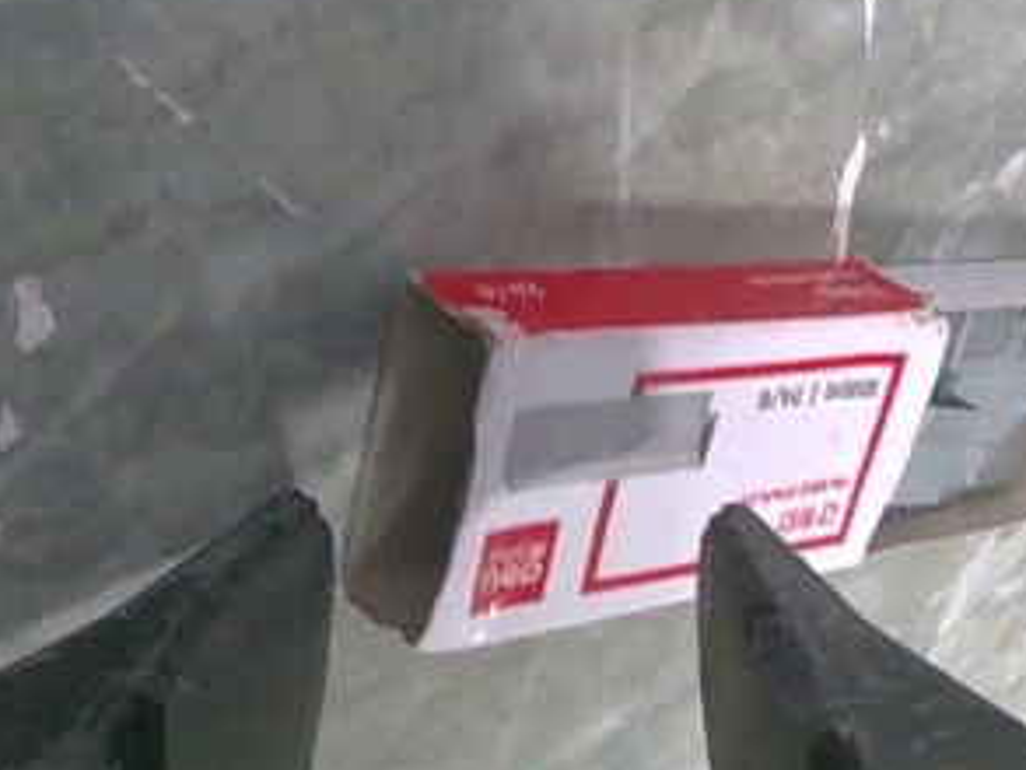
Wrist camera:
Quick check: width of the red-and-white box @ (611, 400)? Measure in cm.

3.9cm

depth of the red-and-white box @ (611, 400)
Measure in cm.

15.5cm

